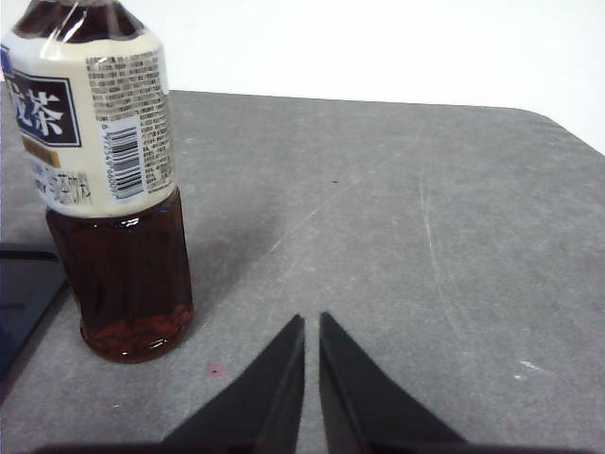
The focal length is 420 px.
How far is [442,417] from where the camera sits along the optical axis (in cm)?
23.3

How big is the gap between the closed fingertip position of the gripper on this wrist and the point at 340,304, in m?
0.18

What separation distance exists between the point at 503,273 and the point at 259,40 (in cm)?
49.1

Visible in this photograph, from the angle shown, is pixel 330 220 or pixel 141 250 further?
pixel 330 220

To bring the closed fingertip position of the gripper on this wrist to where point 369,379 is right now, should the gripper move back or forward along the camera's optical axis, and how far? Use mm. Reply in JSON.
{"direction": "back", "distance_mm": 40}

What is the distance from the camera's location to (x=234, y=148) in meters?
0.51

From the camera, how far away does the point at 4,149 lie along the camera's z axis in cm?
45.2

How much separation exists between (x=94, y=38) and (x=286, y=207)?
25.6cm

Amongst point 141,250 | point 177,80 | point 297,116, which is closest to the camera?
point 141,250

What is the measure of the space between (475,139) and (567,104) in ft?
0.76

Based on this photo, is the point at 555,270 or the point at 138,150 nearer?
the point at 138,150

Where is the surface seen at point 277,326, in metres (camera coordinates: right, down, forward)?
(-0.021, 0.066, 0.279)

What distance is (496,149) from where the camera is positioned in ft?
1.85

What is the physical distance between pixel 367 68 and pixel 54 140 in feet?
1.87

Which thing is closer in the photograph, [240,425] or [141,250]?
[240,425]

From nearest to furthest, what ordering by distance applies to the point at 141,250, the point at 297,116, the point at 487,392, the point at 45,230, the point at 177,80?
the point at 141,250, the point at 487,392, the point at 45,230, the point at 297,116, the point at 177,80

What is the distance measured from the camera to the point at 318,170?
18.64 inches

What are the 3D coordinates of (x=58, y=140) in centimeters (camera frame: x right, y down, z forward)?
(-10.1, -3.4, 17.1)

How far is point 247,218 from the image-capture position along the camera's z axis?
0.38 meters

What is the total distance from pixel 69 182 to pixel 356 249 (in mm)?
228

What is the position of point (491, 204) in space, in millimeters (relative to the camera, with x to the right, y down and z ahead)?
(185, -21, 436)

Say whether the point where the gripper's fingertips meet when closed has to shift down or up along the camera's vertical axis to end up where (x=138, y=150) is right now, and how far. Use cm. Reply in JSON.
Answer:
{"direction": "up", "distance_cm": 6.2}

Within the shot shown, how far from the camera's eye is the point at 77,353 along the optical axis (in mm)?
250

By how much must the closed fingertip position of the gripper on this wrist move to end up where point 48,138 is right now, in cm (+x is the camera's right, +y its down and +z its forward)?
(-10.5, -6.4, 4.8)

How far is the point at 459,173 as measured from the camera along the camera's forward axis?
0.49 metres

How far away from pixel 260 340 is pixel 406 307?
0.349 feet

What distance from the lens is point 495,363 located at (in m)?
0.27
